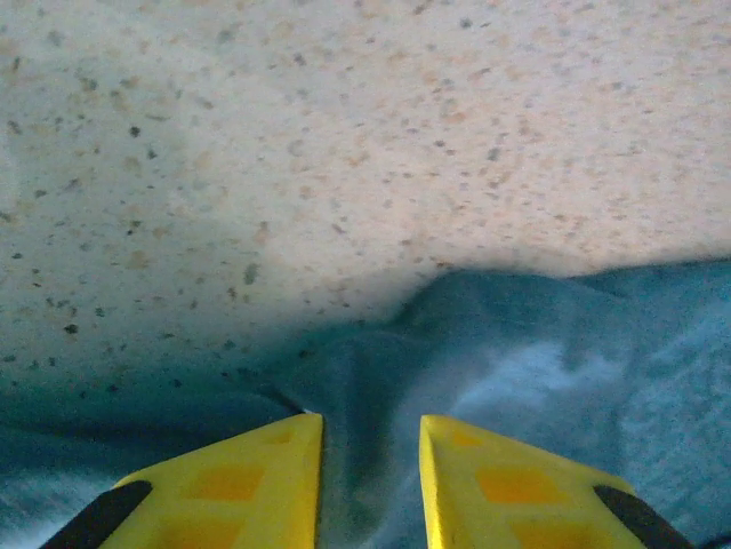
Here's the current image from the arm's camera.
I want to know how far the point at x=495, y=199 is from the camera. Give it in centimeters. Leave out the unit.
14.7
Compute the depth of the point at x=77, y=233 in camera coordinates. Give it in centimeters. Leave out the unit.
9.3
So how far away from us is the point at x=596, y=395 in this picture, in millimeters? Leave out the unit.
187
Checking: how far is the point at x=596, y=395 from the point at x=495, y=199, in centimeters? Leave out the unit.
10.1
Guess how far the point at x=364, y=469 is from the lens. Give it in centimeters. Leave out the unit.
12.3
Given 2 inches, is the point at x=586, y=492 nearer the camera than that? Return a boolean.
false
